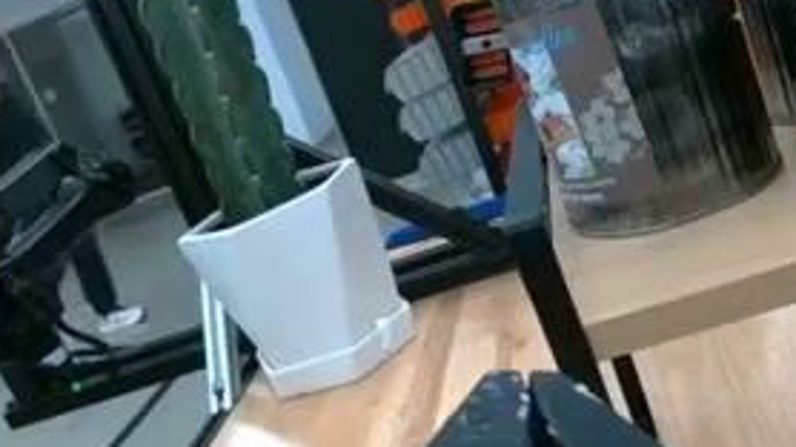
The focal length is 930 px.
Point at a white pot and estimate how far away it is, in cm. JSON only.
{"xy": [293, 267], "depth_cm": 65.7}
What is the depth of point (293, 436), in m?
0.63
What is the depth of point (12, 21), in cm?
447.3
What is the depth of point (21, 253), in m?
0.91
